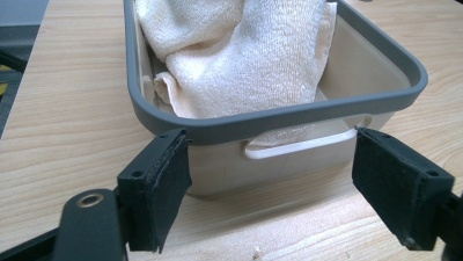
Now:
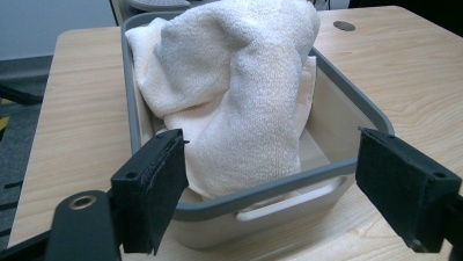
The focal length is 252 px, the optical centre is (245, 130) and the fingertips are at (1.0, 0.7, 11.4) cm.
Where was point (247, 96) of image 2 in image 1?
[263, 16]
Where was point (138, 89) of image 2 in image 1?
[138, 23]
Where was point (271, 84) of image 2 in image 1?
[293, 1]
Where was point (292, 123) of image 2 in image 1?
[313, 52]
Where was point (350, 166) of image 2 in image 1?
[377, 101]
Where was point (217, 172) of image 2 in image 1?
[223, 106]
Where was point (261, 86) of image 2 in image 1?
[280, 4]
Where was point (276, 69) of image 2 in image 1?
out of view
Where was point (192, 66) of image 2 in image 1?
out of view
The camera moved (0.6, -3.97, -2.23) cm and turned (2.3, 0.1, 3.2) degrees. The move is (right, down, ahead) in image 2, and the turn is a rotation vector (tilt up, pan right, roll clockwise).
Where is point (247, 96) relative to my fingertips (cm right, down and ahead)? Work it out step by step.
Same point in image 1: (263, 16)
Lens distortion: small
Without the rotation = (263, 16) rotated by (-2.3, -0.1, -3.2) degrees = (256, 27)
Parallax in y = 27 − 96 = -69 px
Pixels from centre = 27 − 130 = -103 px
Depth = (focal length × move down − pixels from centre × move ahead) ÷ parallax = (252 × (-3.97) − (-103) × (-2.23)) ÷ (-69) = (-1000.44 − 229.69) ÷ (-69) = -1230.13 ÷ (-69) = 17.8 cm
Right of the camera = (x − centre x) × depth ÷ focal length = (247 − 245) × 17.8 ÷ 252 = 0.1 cm
Down from the camera = (y − centre y) × depth ÷ focal length = (96 − 130) × 17.8 ÷ 252 = -2.4 cm
Offset = (right, down, depth) − fingertips = (0.1, -2.4, 17.8) − (1.0, 0.7, 11.4) = (-0.9, -3.1, 6.4) cm
Between the fingers? no
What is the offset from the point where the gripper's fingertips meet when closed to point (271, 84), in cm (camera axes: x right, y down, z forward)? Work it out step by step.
Same point in image 1: (293, 1)
Lens distortion: small
Without the rotation = (293, 1) rotated by (-2.3, -0.1, -3.2) degrees = (285, 11)
Parallax in y = 11 − 84 = -73 px
Pixels from centre = 11 − 130 = -119 px
Depth = (focal length × move down − pixels from centre × move ahead) ÷ parallax = (252 × (-3.97) − (-119) × (-2.23)) ÷ (-73) = (-1000.44 − 265.37) ÷ (-73) = -1265.81 ÷ (-73) = 17.3 cm
Right of the camera = (x − centre x) × depth ÷ focal length = (271 − 245) × 17.3 ÷ 252 = 1.8 cm
Down from the camera = (y − centre y) × depth ÷ focal length = (84 − 130) × 17.3 ÷ 252 = -3.2 cm
Offset = (right, down, depth) − fingertips = (1.8, -3.2, 17.3) − (1.0, 0.7, 11.4) = (0.8, -3.9, 5.9) cm
Between the fingers? no
